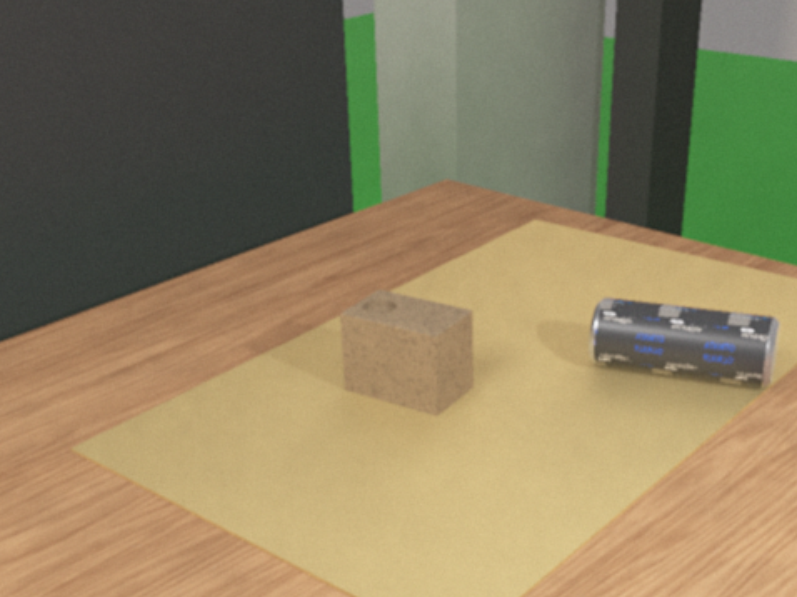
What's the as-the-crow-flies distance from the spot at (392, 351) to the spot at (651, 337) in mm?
195
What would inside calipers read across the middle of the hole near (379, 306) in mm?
26
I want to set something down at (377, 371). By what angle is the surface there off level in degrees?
90
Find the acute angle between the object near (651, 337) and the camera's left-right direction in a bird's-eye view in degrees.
22
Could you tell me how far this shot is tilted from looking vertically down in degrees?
67
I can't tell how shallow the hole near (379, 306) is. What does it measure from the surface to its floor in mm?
5
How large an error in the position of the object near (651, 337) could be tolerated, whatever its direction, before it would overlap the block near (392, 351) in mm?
92
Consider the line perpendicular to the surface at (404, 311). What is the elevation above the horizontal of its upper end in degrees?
89
